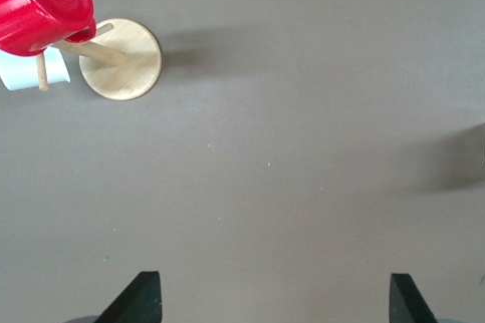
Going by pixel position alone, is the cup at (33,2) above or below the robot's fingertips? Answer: above
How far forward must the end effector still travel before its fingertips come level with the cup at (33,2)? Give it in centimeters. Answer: roughly 15.7 cm
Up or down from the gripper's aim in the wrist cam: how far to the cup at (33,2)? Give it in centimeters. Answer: up 16.6 cm
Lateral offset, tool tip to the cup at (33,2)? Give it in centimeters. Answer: left 20.1 cm
